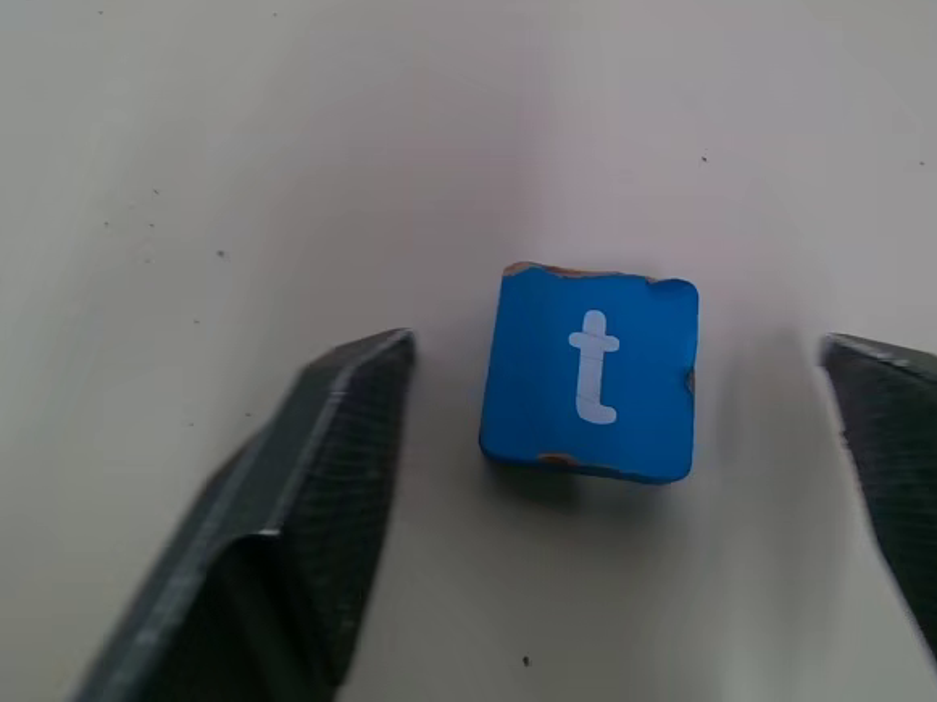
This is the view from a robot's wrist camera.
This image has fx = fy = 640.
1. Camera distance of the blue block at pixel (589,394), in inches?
4 inches
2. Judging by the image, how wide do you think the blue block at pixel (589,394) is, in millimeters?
31 millimeters
